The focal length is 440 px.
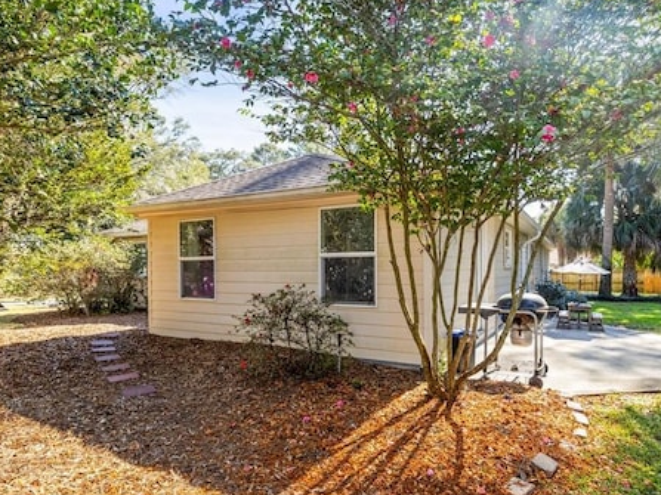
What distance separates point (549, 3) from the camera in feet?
11.0

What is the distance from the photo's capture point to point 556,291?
44.4 feet

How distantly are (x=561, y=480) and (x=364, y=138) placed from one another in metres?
3.47

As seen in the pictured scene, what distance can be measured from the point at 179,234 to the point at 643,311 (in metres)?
14.4

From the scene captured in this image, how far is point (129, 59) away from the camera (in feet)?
18.2

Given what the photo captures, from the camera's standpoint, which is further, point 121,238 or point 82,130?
point 121,238

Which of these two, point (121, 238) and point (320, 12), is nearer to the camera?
point (320, 12)

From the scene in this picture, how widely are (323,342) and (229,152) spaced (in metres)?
35.2

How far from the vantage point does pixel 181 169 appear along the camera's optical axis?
88.7 ft

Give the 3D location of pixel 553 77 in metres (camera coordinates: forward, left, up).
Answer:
(3.28, -1.70, 1.29)

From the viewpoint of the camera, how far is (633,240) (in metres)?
18.7

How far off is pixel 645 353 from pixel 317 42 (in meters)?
7.33

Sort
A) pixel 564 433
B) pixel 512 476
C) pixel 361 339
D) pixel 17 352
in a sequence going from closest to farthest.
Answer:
pixel 512 476 < pixel 564 433 < pixel 361 339 < pixel 17 352

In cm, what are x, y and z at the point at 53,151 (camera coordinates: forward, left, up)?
(593, 336, 116)

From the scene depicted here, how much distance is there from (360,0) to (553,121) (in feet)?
5.77

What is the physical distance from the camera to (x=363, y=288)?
21.3 ft

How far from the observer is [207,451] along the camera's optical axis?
3.94 metres

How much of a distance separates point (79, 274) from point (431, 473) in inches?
475

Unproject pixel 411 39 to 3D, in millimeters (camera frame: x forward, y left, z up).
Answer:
(3460, -640, 1597)

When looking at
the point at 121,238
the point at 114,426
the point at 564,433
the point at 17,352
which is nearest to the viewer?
the point at 564,433

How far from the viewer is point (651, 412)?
4349mm

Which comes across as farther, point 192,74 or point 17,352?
point 17,352

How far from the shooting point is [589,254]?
22.1m
